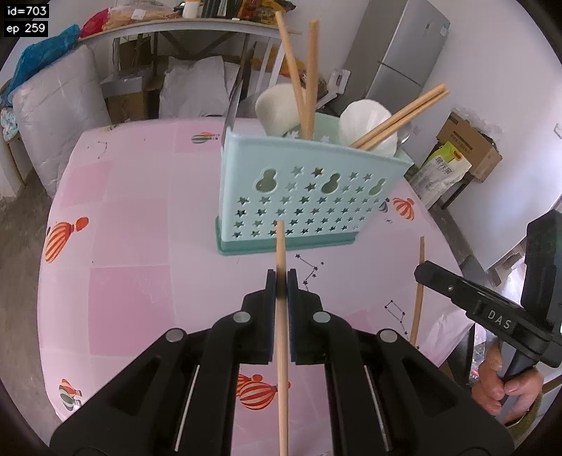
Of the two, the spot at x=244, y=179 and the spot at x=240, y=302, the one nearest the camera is the spot at x=244, y=179.
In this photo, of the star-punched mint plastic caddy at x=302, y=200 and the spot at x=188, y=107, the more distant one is the spot at x=188, y=107.
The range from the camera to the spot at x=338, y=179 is 18.1 cm.
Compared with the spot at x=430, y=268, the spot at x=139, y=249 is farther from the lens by 4.4 cm.
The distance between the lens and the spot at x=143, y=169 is 26.8 cm.
